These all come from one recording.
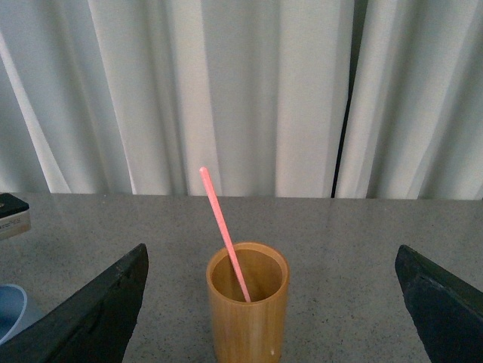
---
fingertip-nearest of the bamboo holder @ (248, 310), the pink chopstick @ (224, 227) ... The bamboo holder
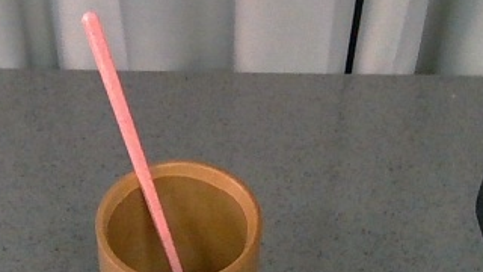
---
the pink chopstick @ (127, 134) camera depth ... 31 cm
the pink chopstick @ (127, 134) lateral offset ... 3 cm to the left
